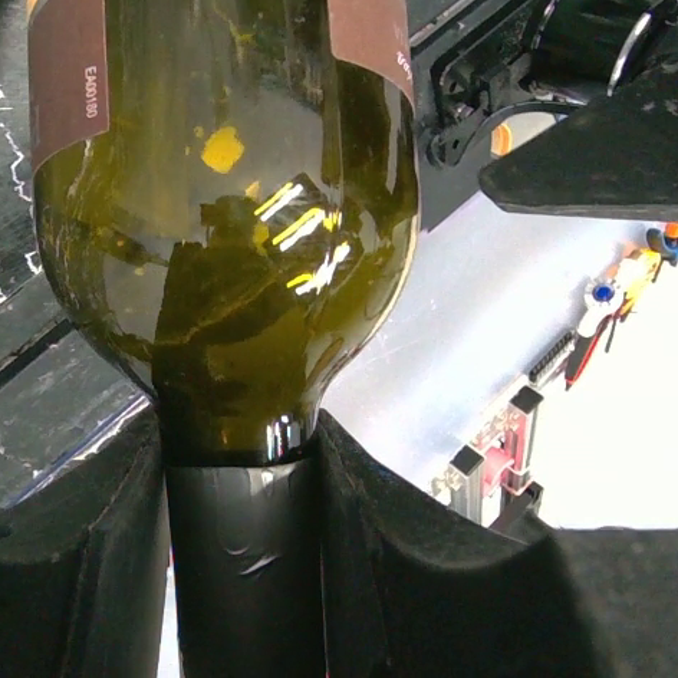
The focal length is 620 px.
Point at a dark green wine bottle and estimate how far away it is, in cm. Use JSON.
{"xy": [224, 171], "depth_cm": 9.1}
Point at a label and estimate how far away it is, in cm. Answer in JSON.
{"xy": [69, 56], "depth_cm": 9.7}
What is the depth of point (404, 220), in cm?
10.7
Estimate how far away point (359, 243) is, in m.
0.099
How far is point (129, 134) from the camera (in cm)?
9.2
